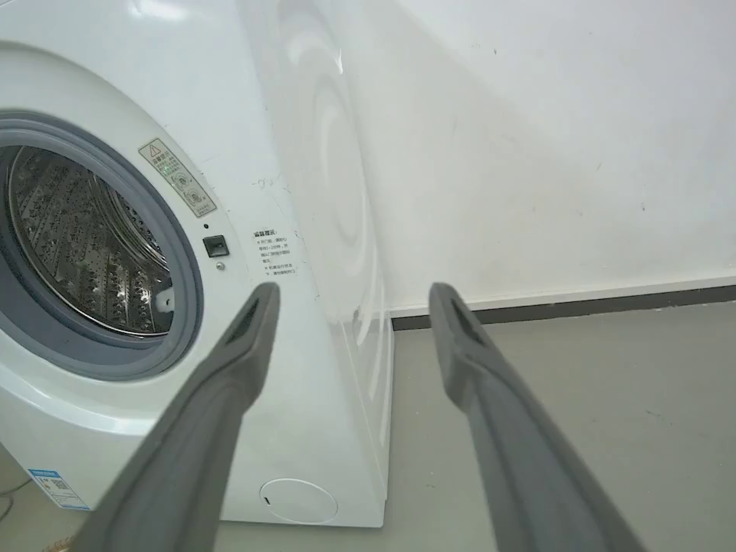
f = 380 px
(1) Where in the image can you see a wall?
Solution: (586, 139)
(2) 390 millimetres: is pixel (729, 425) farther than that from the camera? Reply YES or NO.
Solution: YES
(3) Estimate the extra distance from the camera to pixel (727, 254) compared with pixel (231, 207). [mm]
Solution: 503 millimetres
